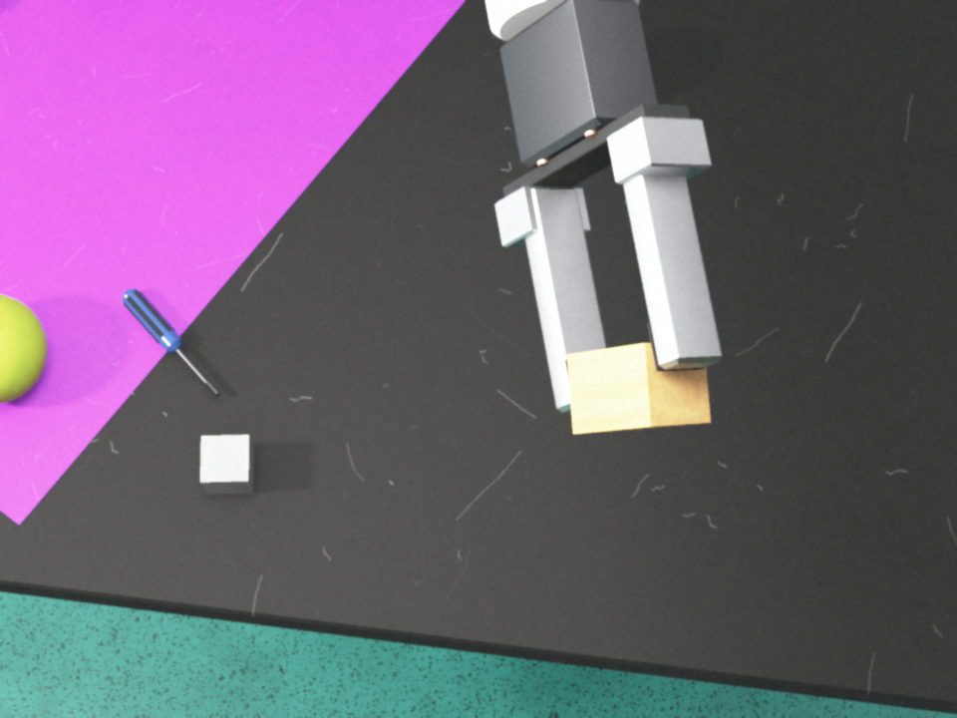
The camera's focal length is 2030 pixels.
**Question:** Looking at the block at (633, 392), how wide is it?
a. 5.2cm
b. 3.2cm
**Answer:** b

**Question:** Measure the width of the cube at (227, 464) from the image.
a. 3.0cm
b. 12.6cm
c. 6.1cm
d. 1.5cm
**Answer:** a

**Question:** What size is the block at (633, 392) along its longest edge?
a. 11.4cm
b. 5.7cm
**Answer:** b

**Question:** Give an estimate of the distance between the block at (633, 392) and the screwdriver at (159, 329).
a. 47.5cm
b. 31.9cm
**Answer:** a

